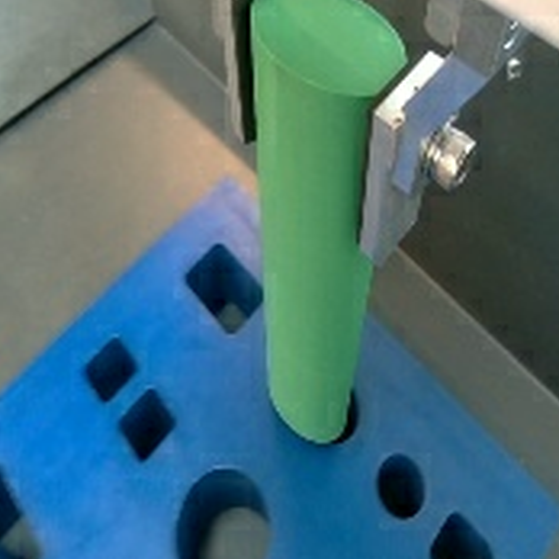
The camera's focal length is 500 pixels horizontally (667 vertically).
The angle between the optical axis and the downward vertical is 34°.
